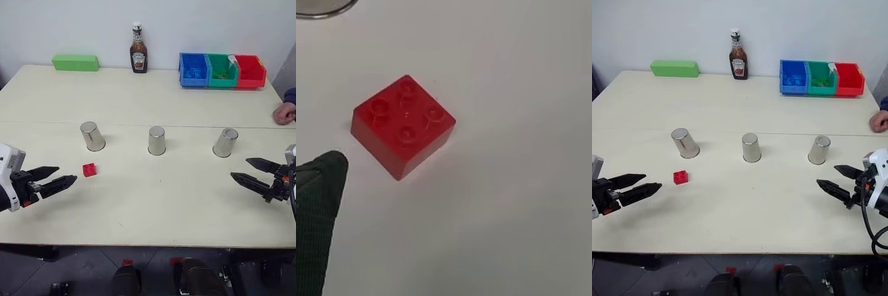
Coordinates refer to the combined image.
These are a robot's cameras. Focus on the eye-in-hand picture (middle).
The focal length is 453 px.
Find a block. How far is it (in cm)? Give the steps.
Position in the image: (404, 125)
Edge pixels: (371, 153), (430, 96)
Size in pixels = √((430 - 371)² + (153 - 96)²) = 82 px
True size ≈ 3.5 cm
Depth = focal length × true size / size in pixels = 453 × 3.5 / 82 = 19.3 cm
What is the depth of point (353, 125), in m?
0.187
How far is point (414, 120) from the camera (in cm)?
18.6
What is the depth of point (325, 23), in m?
0.223
